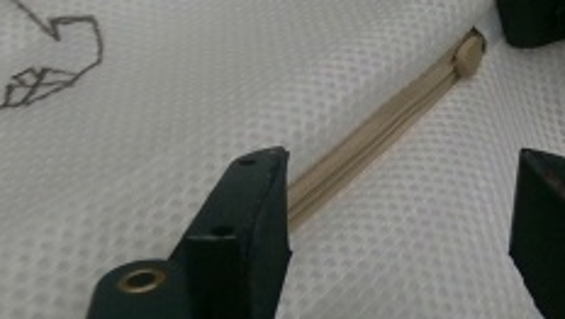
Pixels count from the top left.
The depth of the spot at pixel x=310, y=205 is 0.159m.
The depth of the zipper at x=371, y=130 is 0.172m.
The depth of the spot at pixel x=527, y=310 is 0.147m.
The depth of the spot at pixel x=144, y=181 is 0.143m.
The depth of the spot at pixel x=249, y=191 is 0.087m.
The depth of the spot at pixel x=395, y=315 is 0.141m.
